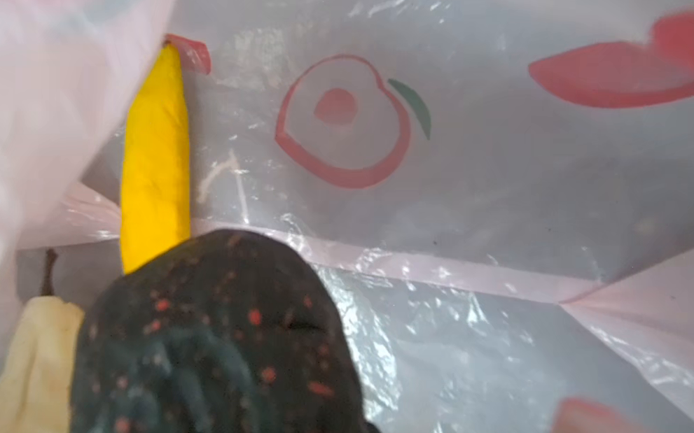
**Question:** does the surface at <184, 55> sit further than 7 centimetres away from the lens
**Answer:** Yes.

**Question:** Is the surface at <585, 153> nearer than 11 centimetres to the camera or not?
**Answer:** No.

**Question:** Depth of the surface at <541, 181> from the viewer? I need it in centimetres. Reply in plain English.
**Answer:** The surface at <541, 181> sits 19 centimetres from the camera.

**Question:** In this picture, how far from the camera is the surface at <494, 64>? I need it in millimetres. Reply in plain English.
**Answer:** The surface at <494, 64> sits 191 millimetres from the camera.

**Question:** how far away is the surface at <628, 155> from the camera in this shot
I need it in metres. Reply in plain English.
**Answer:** Relative to the camera, the surface at <628, 155> sits at a depth of 0.20 metres.

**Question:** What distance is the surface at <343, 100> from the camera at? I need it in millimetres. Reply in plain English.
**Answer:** From the viewpoint of this photo, the surface at <343, 100> is 187 millimetres away.

